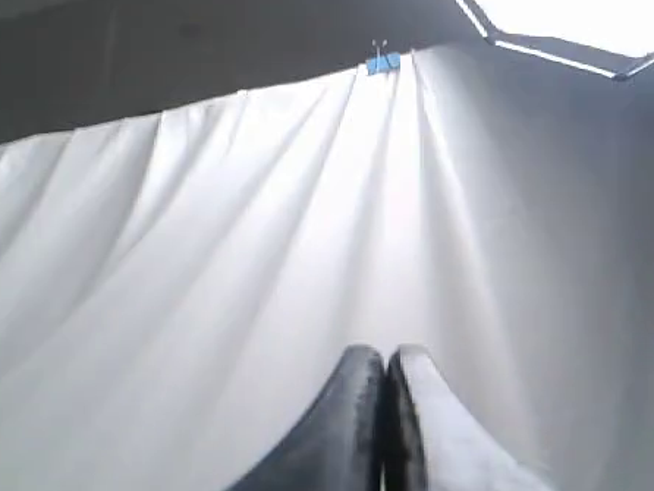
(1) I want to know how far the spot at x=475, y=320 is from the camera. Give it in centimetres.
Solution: 86.9 cm
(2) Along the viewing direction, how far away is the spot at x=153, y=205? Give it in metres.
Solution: 1.176 m
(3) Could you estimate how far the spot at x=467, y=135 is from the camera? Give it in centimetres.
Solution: 99.1 cm
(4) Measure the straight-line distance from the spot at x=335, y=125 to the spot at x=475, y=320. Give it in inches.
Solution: 14.3 in
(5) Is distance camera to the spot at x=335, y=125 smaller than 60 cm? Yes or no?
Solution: No
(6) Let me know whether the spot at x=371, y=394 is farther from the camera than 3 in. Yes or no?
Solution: Yes
